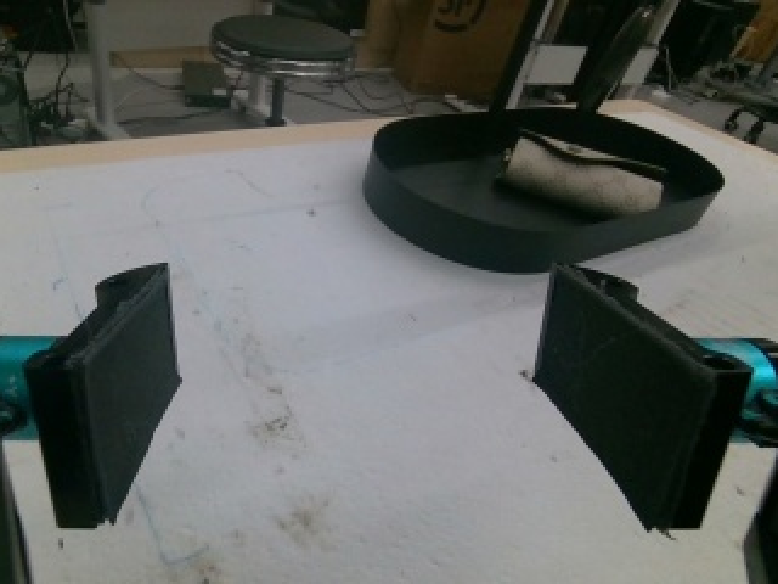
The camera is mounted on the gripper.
width of the small pouch at x=599, y=183 in scene	4.2 cm
the small pouch at x=599, y=183 actual length	10.3 cm
